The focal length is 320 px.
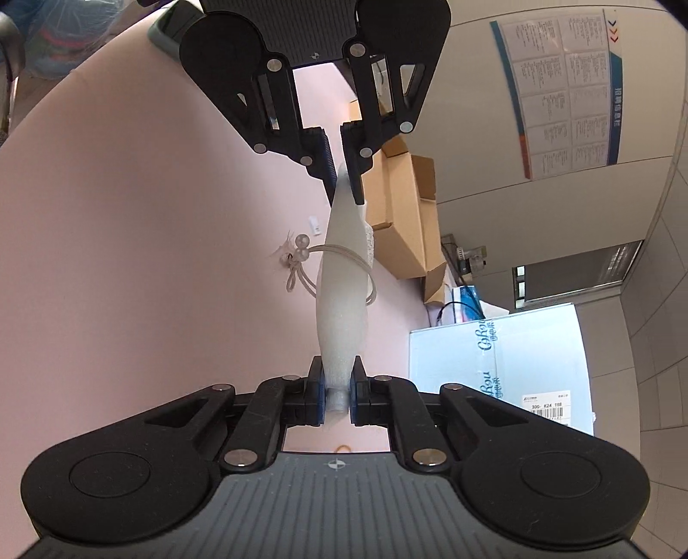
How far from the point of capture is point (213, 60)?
115 mm

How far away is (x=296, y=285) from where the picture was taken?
0.270 metres

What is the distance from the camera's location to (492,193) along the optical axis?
6.501 feet

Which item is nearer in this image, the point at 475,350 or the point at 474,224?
the point at 475,350

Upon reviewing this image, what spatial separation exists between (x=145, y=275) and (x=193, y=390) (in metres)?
0.069

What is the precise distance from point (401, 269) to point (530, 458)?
0.438 meters

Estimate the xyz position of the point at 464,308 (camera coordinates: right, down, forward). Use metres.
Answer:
(0.298, 0.047, 0.691)

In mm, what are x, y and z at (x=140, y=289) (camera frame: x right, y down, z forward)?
(-101, 1, 148)

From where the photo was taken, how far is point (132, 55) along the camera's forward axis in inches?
5.68

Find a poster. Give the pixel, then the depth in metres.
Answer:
[567, 86], 1.123 metres

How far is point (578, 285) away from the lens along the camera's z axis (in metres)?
3.078

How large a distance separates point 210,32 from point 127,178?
0.301 ft

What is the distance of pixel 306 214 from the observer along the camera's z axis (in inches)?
12.06

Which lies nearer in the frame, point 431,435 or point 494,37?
point 431,435

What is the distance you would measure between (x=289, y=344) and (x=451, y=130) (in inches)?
69.96

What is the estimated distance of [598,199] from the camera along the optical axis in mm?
1795

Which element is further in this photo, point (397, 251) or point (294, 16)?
point (397, 251)

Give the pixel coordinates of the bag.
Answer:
[341, 293]

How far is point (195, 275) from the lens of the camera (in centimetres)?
18.2
